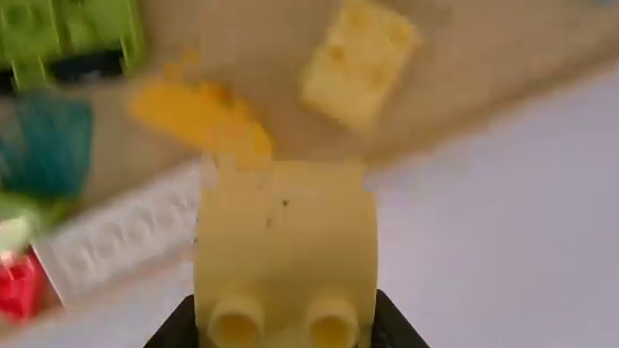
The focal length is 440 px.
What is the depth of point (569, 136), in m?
0.19
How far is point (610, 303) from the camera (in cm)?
19.3
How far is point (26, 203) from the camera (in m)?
0.18
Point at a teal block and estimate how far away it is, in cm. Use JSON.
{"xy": [41, 142], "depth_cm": 19.5}
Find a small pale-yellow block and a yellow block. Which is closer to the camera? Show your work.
Small pale-yellow block: at (360, 61), depth ≈ 16.9 cm
Yellow block: at (284, 255), depth ≈ 7.7 cm
Compare the depths: 7.7 < 16.9
Closer: yellow block
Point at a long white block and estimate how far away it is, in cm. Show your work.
Position in the image: (125, 233)
Edges: (113, 201), (145, 267)
Span in pixels = √((145 − 113)² + (267 − 201)²) = 73 px
Physical span ≈ 3.3 cm
Distance = focal length × physical span / span in pixels = 440 × 3.3 / 73 = 19.9 cm
